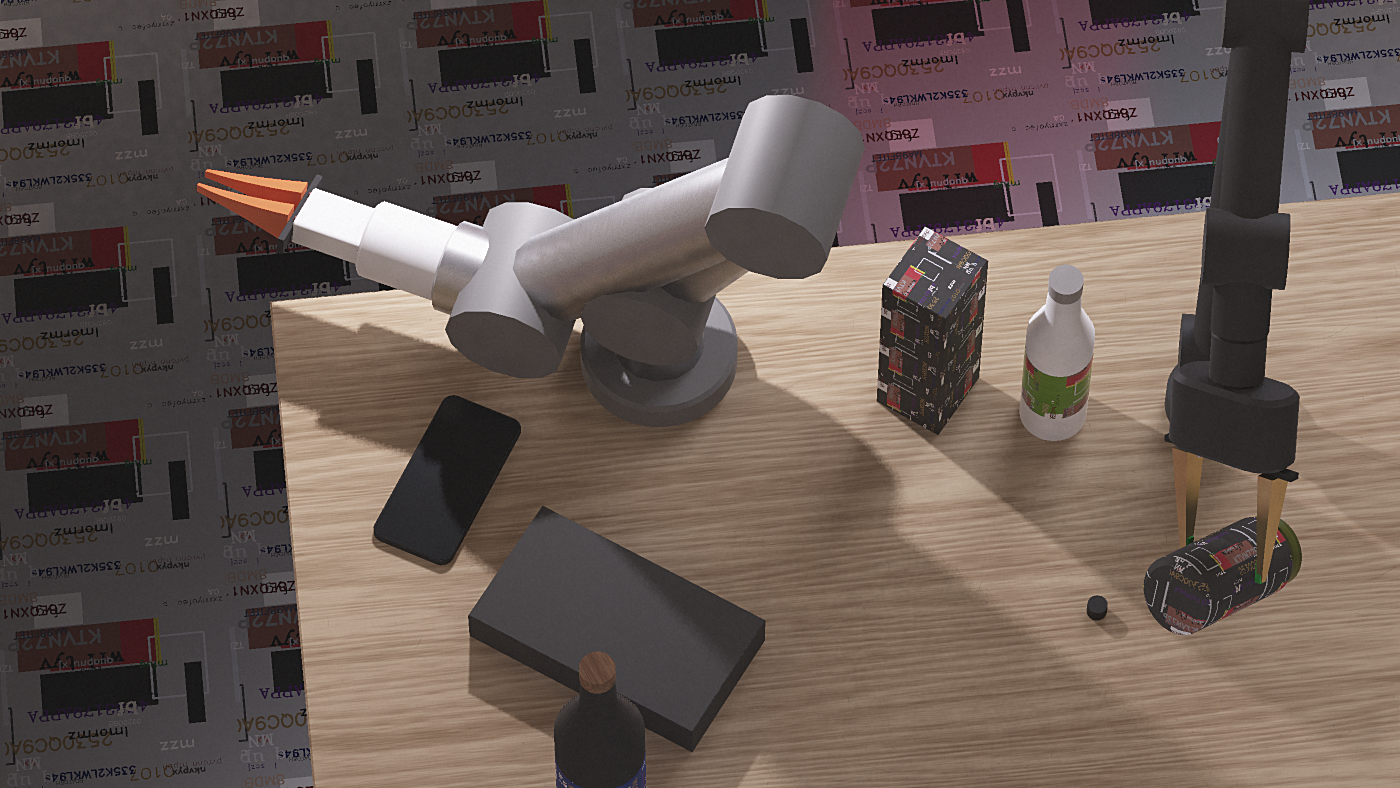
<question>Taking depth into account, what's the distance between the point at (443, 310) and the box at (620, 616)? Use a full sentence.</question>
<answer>As the crow flies, the point at (443, 310) to the box at (620, 616) is 0.32 m.</answer>
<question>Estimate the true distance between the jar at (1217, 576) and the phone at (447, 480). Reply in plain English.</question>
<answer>Straight-line distance, the jar at (1217, 576) to the phone at (447, 480): 0.81 m.</answer>
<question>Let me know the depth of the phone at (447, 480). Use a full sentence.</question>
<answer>The camera's distance to the phone at (447, 480) comes out to 5.42 m.</answer>
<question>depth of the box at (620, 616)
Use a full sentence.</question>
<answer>The distance between the lens and the box at (620, 616) is 5.32 m.</answer>
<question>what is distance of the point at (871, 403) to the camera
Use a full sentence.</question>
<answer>The z-distance from the camera to the point at (871, 403) is 5.47 m.</answer>
